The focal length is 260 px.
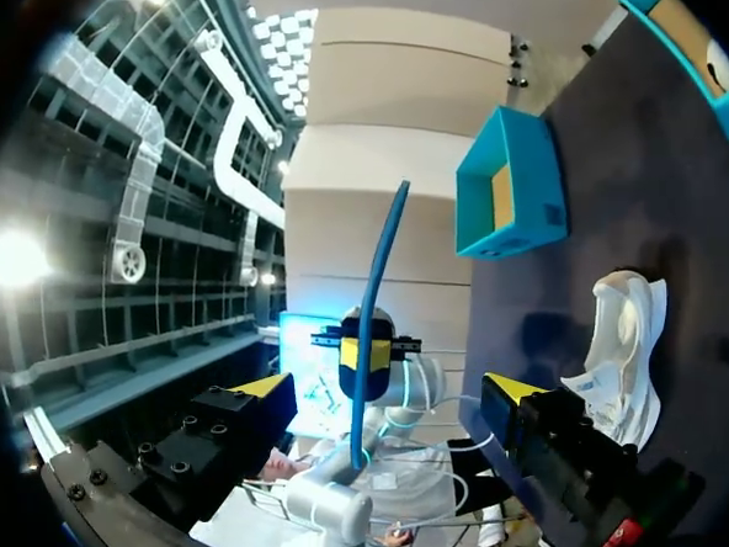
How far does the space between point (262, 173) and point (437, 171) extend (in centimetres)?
601.6

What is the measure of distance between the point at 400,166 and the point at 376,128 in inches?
20.52

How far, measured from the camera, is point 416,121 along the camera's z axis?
195.1cm

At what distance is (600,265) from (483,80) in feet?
7.374

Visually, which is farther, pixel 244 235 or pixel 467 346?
pixel 244 235

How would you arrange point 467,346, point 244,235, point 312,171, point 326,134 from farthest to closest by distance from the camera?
point 244,235, point 326,134, point 312,171, point 467,346

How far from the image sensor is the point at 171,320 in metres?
4.394

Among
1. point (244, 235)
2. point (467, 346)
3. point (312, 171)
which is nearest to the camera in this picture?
point (467, 346)

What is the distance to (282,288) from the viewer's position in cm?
732.3

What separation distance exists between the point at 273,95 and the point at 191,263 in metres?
4.506

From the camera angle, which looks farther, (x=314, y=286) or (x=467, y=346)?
(x=314, y=286)

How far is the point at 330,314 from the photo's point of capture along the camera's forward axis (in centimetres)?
207.2

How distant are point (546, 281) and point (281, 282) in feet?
23.991

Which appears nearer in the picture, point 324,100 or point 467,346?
point 467,346

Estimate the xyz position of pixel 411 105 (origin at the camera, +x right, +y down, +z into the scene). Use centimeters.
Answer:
(36.9, -144.8, 186.3)

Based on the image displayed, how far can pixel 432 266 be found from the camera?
1.996 metres

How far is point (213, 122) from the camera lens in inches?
174.21

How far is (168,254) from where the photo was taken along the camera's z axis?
4.137 metres

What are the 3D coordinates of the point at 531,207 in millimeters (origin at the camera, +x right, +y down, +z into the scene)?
(311, -129, 406)

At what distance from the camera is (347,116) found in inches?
76.87

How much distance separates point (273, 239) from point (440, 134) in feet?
19.828

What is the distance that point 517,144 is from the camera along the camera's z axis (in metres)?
0.421

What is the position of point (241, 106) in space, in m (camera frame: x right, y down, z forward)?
(-2.704, -3.557, 4.263)
